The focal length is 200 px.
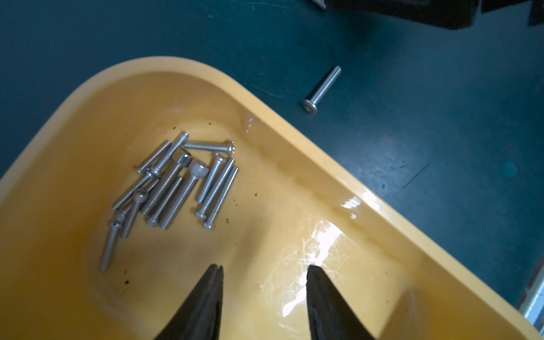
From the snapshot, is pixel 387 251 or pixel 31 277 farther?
pixel 387 251

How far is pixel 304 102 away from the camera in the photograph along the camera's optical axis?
0.140 m

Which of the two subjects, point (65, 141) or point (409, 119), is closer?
point (65, 141)

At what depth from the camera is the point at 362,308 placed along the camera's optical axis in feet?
0.477

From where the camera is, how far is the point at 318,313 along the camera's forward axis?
0.083 metres

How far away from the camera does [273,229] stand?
139 millimetres

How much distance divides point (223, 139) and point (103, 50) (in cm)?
9.8

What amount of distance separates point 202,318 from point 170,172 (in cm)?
9.1

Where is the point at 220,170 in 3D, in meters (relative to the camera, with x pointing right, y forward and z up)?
(-0.035, 0.135, 0.000)

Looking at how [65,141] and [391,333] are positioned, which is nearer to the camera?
[65,141]

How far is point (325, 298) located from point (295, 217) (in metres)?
0.067

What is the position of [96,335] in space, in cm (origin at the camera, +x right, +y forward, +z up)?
(-10.4, 11.7, -9.2)

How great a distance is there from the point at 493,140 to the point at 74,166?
0.270 m

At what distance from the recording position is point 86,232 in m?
0.122

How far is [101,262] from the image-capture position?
0.421 ft

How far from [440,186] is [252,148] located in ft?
0.464

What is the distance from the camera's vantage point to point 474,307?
98mm

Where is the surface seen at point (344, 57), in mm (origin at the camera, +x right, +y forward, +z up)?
(52, 143, 76)

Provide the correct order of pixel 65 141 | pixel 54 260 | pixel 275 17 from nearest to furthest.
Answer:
pixel 65 141
pixel 54 260
pixel 275 17

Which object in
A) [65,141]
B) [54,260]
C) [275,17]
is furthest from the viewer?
[275,17]

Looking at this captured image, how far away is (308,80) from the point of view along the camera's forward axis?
0.141m

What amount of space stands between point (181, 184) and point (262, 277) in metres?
0.081

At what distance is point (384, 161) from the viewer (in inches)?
5.79
